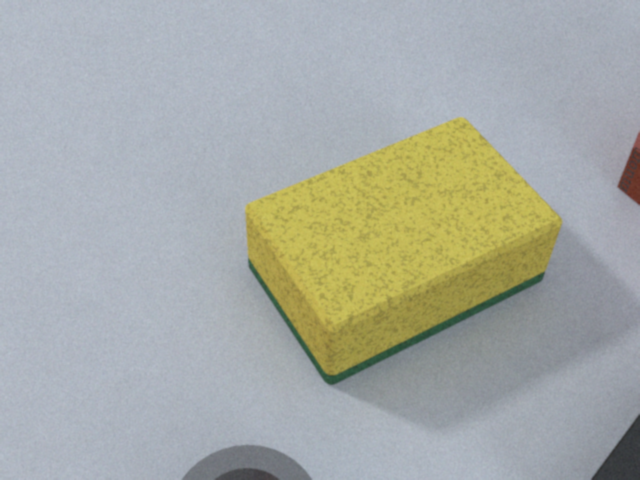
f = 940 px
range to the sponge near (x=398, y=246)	34.0 cm
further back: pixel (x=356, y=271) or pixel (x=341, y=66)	pixel (x=341, y=66)
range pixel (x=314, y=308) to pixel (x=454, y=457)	7.2 cm
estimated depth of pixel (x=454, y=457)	32.9 cm
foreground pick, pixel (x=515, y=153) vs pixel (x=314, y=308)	pixel (x=314, y=308)
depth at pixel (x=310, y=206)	35.1 cm
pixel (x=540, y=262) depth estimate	36.4 cm
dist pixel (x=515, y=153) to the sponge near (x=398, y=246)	11.2 cm
